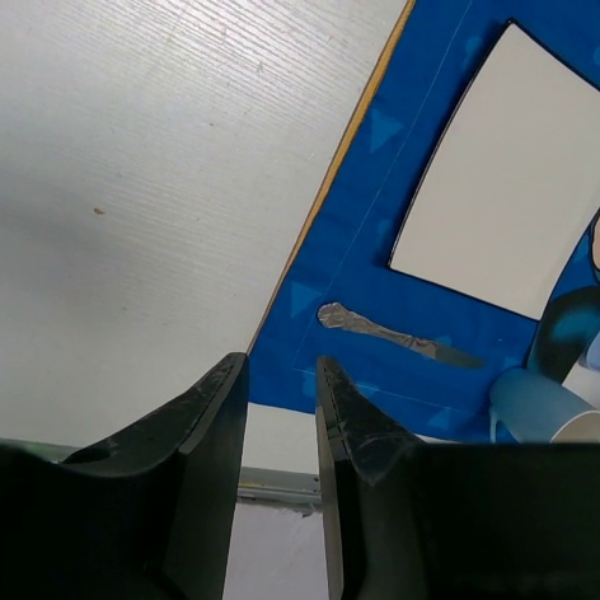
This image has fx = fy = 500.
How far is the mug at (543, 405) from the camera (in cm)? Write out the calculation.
Actual size: about 10.1 cm
Opposite edges: (491, 405), (589, 405)
Apparent size = 589 - 491 = 98 px
Distance = focal length * actual size / apparent size = 500 * 10.1 / 98 = 51.5 cm
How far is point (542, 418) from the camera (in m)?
0.52
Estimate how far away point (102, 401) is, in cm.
42.3
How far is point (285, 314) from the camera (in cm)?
44.5
